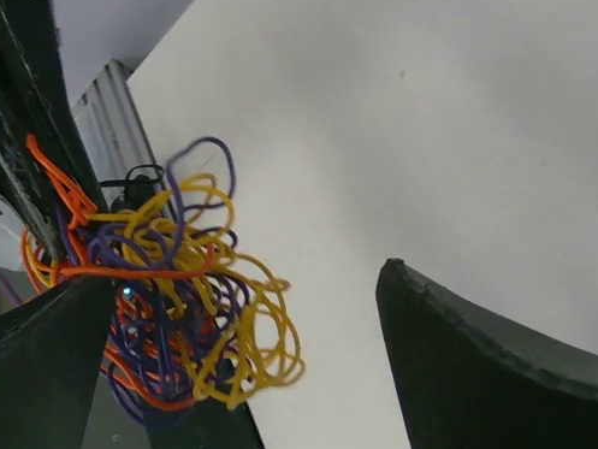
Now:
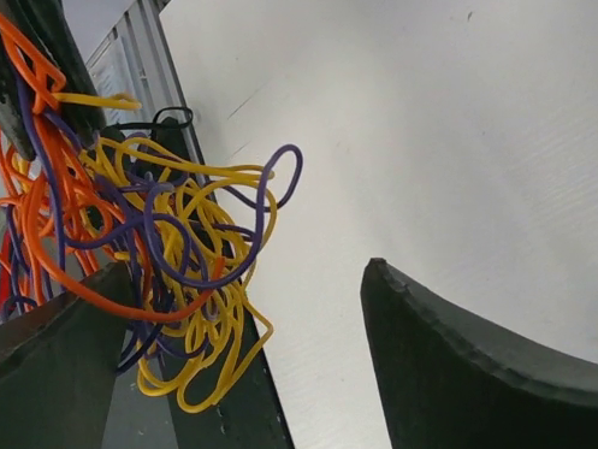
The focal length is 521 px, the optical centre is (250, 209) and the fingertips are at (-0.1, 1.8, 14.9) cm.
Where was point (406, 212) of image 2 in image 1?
[361, 245]
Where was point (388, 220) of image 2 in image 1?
[346, 254]
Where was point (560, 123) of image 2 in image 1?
[483, 161]
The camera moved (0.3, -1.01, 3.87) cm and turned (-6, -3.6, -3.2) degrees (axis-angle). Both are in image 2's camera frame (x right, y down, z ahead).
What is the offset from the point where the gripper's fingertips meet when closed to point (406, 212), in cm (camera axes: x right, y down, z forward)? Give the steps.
In image 1: (361, 245)
Lens distortion: small, but the point shifts too little to triangulate reliably
Depth by eye ≈ 37.8 cm
Right of the camera = (x − centre x) × depth ÷ focal length = (406 − 250) × 37.8 ÷ 521 = 11.3 cm
Down from the camera = (y − centre y) × depth ÷ focal length = (212 − 209) × 37.8 ÷ 521 = 0.2 cm
Offset = (right, down, depth) − fingertips = (11.3, 0.2, 37.8) − (-0.1, 1.8, 14.9) = (11.4, -1.6, 22.9) cm
Is that point where the fingertips would close? no
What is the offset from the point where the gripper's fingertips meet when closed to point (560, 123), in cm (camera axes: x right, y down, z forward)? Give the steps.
In image 1: (483, 161)
Lens distortion: small
With the camera's turn undone = (483, 161) rotated by (6, 3.6, 3.2) degrees = (531, 118)
Disparity in x = 531 − 560 = -29 px
Pixels from centre = 531 − 250 = 281 px
Depth = (focal length × move right − pixels from centre × move ahead) ÷ disparity = (521 × 0.3 − 281 × 3.87) ÷ (-29) = (156.3 − 1087.47) ÷ (-29) = -931.17 ÷ (-29) = 32.1 cm
Right of the camera ≈ 19.3 cm
Down from the camera ≈ -5.4 cm
Offset = (right, down, depth) − fingertips = (19.3, -5.4, 32.1) − (-0.1, 1.8, 14.9) = (19.4, -7.2, 17.2) cm
Is that point where the fingertips would close? no
